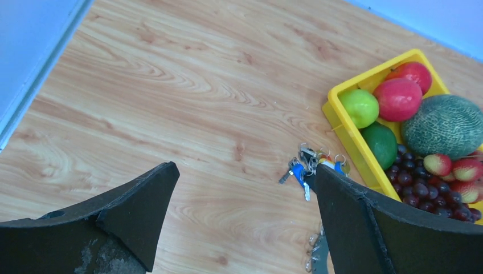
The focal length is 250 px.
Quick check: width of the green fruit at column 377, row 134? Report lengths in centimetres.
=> 4.9
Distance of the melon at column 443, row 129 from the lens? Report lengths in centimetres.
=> 39.7
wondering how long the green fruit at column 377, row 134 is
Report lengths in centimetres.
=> 7.2
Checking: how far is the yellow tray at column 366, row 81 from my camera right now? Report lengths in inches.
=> 17.8
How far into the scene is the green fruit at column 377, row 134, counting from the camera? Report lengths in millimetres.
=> 417
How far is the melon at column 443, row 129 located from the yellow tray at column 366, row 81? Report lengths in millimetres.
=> 146
